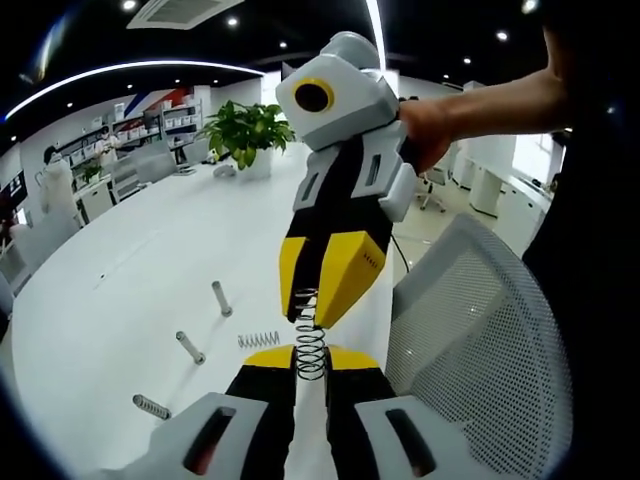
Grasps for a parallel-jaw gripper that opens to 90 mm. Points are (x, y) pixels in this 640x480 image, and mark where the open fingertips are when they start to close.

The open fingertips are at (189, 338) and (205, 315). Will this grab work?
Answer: No

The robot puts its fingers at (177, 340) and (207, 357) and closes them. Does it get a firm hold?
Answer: Yes

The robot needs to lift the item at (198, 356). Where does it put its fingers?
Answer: [[184, 360], [197, 338]]

